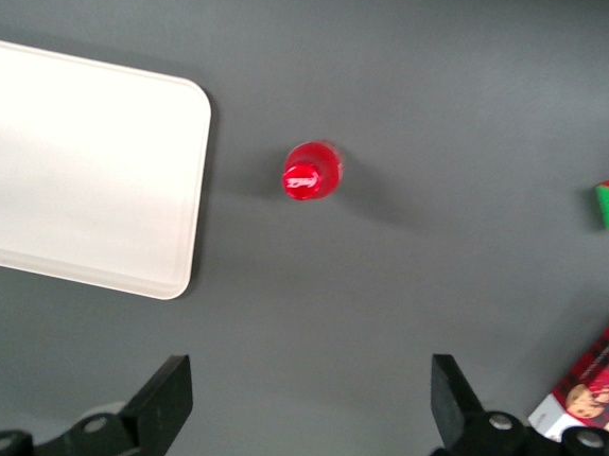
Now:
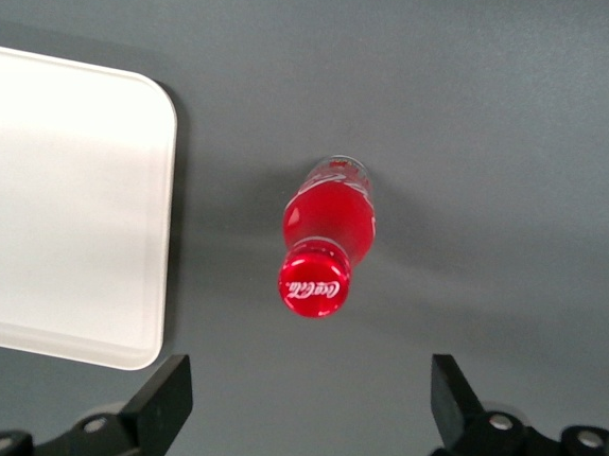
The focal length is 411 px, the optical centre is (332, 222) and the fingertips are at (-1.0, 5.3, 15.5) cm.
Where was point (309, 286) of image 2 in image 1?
[299, 180]
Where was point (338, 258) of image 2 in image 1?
[318, 169]
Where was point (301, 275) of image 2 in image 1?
[295, 174]
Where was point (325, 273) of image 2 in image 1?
[308, 173]
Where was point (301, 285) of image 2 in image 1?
[295, 180]
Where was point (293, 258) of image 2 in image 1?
[289, 167]
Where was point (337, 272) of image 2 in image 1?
[315, 173]
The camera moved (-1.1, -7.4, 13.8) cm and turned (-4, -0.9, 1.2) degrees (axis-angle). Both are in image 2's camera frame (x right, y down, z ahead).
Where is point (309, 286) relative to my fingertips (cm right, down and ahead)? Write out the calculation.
In image 1: (299, 180)
Lens distortion: small
Corrected for the turn = (299, 180) rotated by (4, 0.9, -1.2) degrees = (304, 151)
Disparity in y = 151 - 286 = -135 px
Pixels from centre = 151 - 222 = -71 px
Depth = (focal length * move down - pixels from centre * move ahead) / disparity = (411 * (-7.4) - (-71) * 13.8) / (-135) = (-3041.4 - (-979.8)) / (-135) = -2061.6 / (-135) = 15.3 cm
Right of the camera = (x - centre x) * depth / focal length = (309 - 332) * 15.3 / 411 = -0.9 cm
Down from the camera = (y - centre y) * depth / focal length = (286 - 222) * 15.3 / 411 = 2.4 cm
Offset = (right, down, depth) - fingertips = (-0.9, 2.4, 15.3) - (-1.0, 5.3, 15.5) = (0.1, -2.9, -0.2) cm
If I closed now, would that point be between the fingertips? no
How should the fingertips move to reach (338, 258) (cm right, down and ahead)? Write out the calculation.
In image 1: (318, 169)
Lens distortion: small
Corrected for the turn = (318, 169) rotated by (4, 0.9, -1.2) degrees = (323, 140)
Disparity in y = 140 - 258 = -118 px
Pixels from centre = 140 - 222 = -82 px
Depth = (focal length * move down - pixels from centre * move ahead) / disparity = (411 * (-7.4) - (-82) * 13.8) / (-118) = (-3041.4 - (-1131.6)) / (-118) = -1909.8 / (-118) = 16.2 cm
Right of the camera = (x - centre x) * depth / focal length = (338 - 332) * 16.2 / 411 = 0.2 cm
Down from the camera = (y - centre y) * depth / focal length = (258 - 222) * 16.2 / 411 = 1.4 cm
Offset = (right, down, depth) - fingertips = (0.2, 1.4, 16.2) - (-1.0, 5.3, 15.5) = (1.2, -3.9, 0.7) cm
If I closed now, would that point be between the fingertips? no
